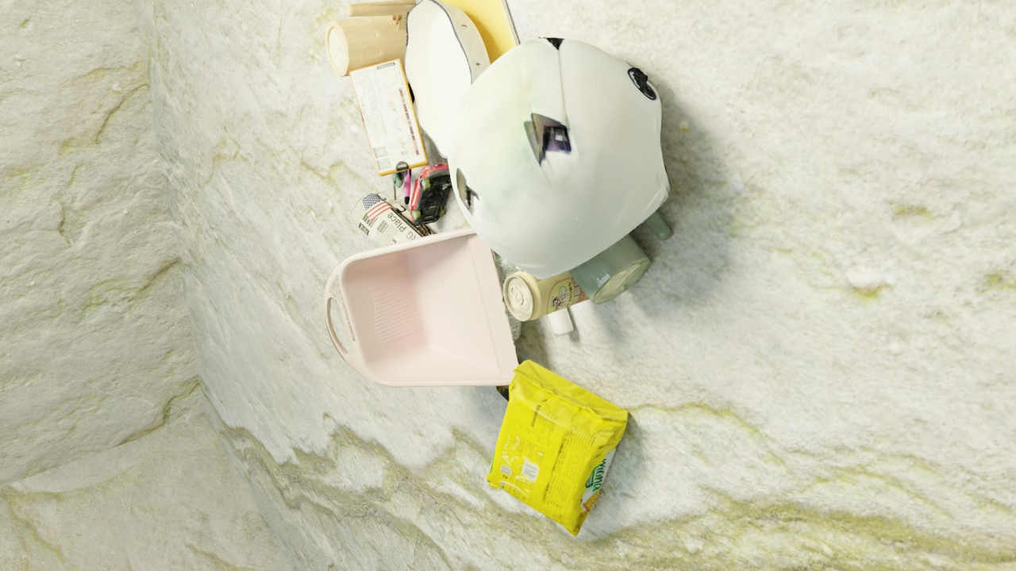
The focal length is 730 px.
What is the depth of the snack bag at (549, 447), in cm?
96.4
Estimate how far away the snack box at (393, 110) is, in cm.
104.6
